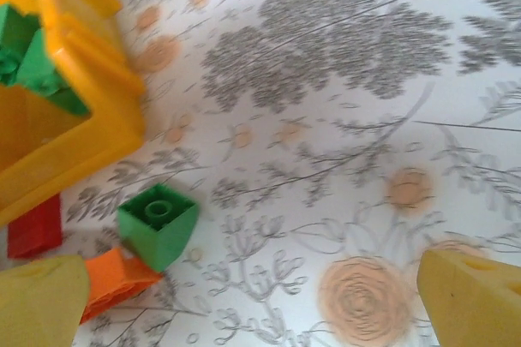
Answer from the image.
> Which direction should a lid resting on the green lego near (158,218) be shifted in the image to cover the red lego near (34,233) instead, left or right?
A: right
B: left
B: left
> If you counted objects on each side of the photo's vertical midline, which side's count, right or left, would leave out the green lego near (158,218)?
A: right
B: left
A: right
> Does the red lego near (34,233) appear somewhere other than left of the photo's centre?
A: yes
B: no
B: no
